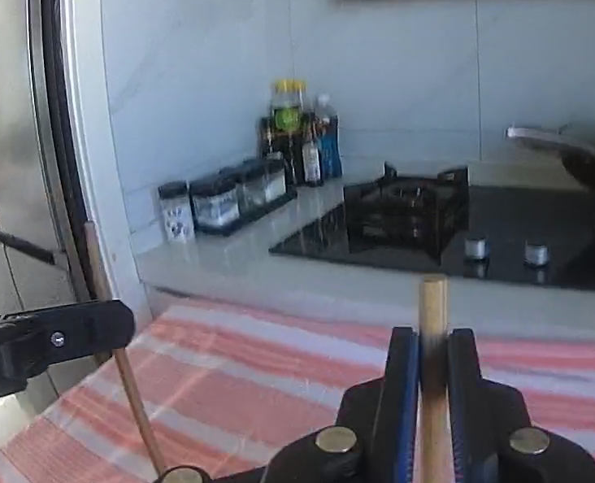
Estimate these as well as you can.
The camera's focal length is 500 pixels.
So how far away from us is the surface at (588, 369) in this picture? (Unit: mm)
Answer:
Maybe 456 mm.
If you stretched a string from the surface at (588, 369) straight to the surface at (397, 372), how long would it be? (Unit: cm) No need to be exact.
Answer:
I get 47 cm.
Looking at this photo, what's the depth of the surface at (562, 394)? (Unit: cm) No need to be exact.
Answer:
Maybe 46 cm.
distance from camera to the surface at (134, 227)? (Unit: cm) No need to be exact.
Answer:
Maybe 89 cm.
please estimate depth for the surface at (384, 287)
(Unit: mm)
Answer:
It's 659 mm away.
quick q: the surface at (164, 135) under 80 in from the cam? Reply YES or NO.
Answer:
YES.
